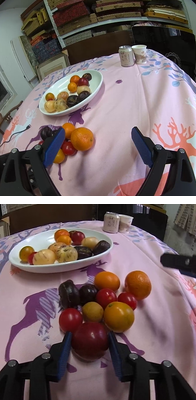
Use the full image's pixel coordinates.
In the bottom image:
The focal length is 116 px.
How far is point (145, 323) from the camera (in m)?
0.154
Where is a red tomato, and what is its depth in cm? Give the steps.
Location: (70, 319)
Endpoints: (62, 330), (77, 310)
Span in pixels = √((77 - 62)² + (330 - 310)²) = 25 px
True span ≈ 2.9 cm
Depth = focal length × true span / span in pixels = 116 × 2.9 / 25 = 13.5 cm
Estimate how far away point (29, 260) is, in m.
0.198
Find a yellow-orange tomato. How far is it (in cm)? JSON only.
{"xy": [118, 316], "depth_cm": 12.2}
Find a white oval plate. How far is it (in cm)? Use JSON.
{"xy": [60, 267], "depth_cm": 17.5}
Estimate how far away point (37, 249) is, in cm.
26.7
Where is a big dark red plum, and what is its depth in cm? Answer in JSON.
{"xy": [90, 341], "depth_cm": 10.1}
